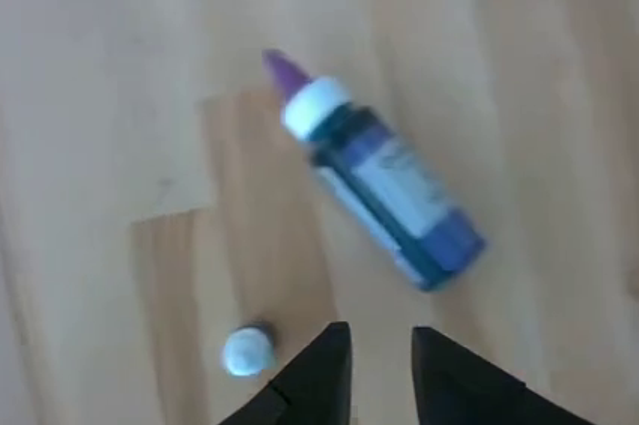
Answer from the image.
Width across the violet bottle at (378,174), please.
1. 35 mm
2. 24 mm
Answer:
1
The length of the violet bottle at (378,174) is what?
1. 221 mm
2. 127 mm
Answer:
2
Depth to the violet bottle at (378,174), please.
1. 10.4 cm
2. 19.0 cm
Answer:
2
